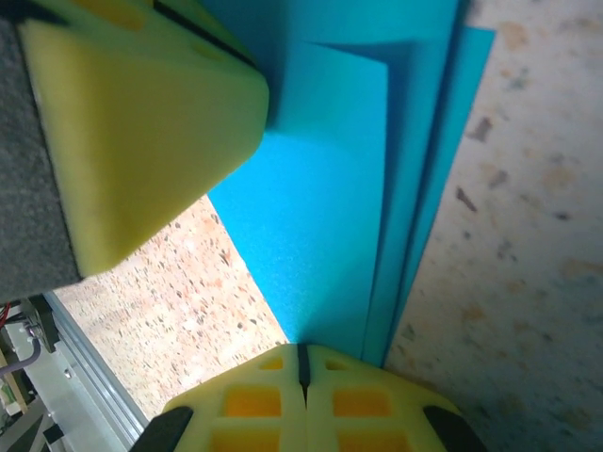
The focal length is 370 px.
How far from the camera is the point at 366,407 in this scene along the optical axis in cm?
7.0

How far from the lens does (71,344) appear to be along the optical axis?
31.9 centimetres

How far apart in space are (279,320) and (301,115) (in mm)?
52

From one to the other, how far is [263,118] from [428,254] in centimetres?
3.8

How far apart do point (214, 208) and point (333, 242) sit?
0.128 ft

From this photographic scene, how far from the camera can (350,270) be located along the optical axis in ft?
0.235

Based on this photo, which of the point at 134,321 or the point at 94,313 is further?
the point at 94,313

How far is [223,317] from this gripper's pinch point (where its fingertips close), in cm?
3.6

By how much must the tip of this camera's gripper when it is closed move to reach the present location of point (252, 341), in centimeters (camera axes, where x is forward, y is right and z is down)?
(1.7, -1.6, -0.1)

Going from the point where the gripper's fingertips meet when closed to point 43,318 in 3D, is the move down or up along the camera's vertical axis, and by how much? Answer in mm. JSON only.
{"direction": "down", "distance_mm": 45}

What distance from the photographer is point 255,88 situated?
0.062 metres

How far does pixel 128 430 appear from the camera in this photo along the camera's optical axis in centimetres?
28.0

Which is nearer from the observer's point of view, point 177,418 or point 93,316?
point 177,418

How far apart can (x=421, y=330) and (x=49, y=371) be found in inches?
22.53

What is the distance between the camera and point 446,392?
0.069 m

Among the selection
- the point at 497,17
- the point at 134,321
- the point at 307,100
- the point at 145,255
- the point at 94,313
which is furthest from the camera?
the point at 94,313

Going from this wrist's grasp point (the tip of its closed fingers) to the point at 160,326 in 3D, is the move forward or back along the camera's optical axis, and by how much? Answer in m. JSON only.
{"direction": "forward", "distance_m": 0.064}

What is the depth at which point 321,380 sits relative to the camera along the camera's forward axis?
7.1 cm

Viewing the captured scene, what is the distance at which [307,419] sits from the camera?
5.9cm

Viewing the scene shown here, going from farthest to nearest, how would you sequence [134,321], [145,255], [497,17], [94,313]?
[94,313]
[134,321]
[145,255]
[497,17]

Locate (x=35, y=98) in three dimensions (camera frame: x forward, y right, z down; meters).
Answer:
(0.035, -0.026, -0.013)

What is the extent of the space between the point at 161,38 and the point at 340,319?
0.197ft

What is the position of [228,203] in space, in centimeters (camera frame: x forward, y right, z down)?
(9.1, -1.8, -0.6)

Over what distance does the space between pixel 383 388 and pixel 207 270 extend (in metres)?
0.065

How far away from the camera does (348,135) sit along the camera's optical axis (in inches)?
2.43

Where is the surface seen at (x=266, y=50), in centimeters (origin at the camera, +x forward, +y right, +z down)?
(6.6, -0.7, -3.2)

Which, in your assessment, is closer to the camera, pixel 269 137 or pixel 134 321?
pixel 269 137
